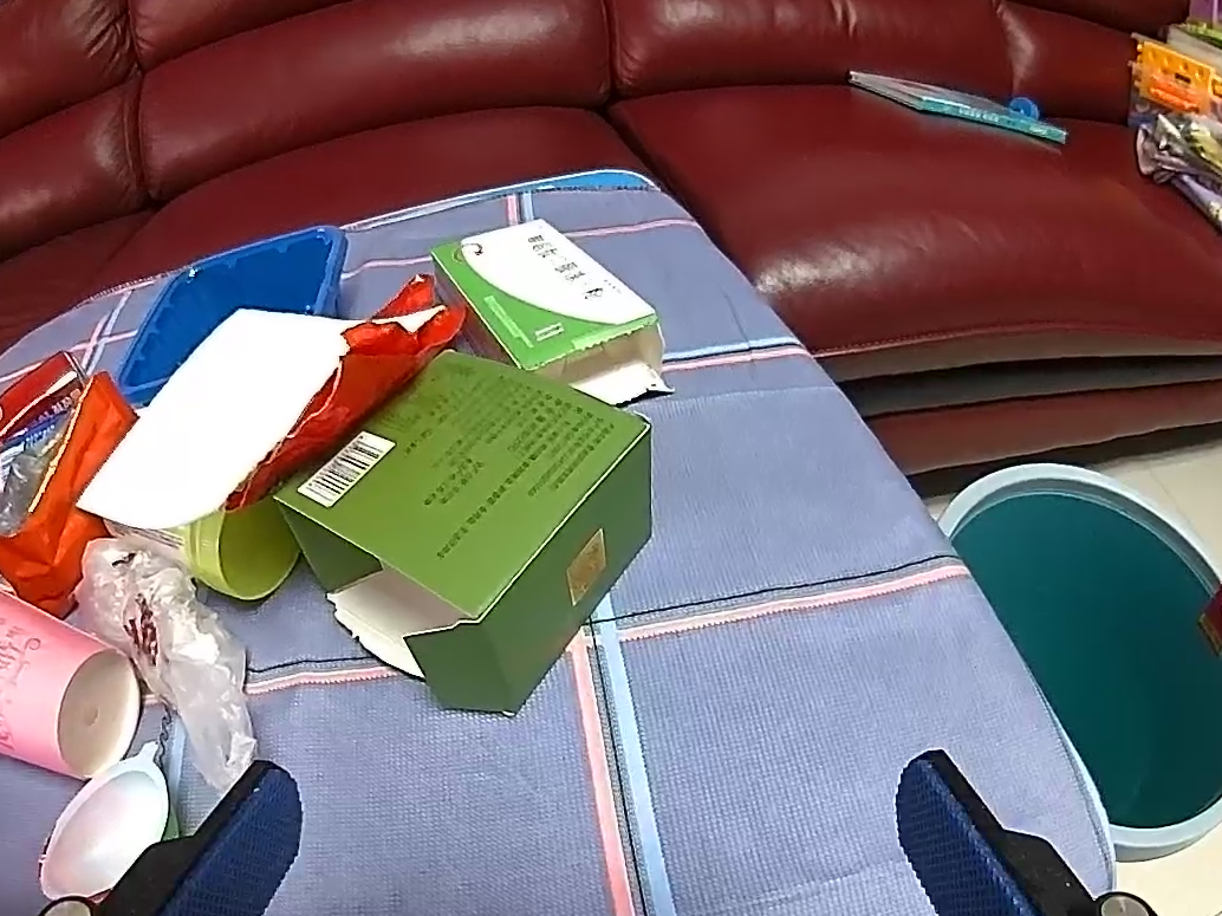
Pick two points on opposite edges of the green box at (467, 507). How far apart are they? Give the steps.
Actual span ~ 12.2 cm
Opposite edges: (365, 644), (561, 384)
Span in pixels = sqrt((561 - 365)**2 + (644 - 384)**2) = 326 px
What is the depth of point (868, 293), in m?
0.58
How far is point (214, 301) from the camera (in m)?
0.40
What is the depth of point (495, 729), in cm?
24.5
